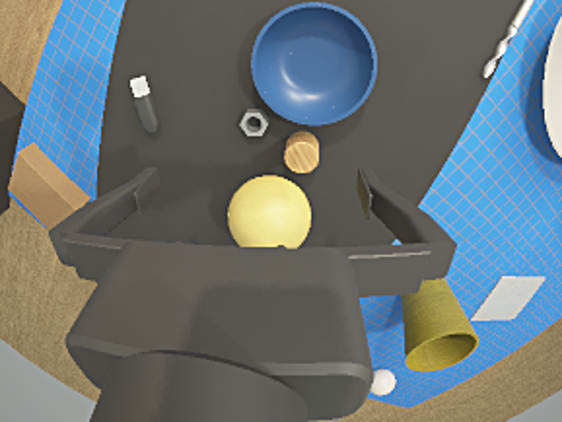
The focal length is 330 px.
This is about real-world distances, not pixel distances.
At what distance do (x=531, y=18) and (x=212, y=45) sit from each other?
26.4cm

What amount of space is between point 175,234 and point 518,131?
34.8cm

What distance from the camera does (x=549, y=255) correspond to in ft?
1.057

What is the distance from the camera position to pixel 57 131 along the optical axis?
11.09 inches

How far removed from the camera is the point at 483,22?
192mm

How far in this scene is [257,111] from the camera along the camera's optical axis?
0.246 meters

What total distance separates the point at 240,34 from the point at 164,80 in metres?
0.075

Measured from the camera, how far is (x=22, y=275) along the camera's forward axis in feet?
6.232

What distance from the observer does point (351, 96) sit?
8.85 inches

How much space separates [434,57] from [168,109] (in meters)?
0.220

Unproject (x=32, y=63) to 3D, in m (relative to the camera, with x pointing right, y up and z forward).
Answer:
(-1.070, 0.565, 1.031)

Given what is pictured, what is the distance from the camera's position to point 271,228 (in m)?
0.237

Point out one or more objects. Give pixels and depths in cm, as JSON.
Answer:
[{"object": "nut", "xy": [247, 127], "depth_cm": 25.5}, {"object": "cup", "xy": [434, 321], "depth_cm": 27.0}, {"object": "ball", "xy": [269, 212], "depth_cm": 23.6}, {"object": "box", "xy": [43, 187], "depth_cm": 29.1}, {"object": "bowl", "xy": [314, 63], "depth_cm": 22.4}, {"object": "cylinder", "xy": [302, 152], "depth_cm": 24.5}]

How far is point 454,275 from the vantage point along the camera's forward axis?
342mm

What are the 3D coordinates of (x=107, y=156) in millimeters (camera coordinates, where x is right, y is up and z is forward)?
(-169, 47, 291)
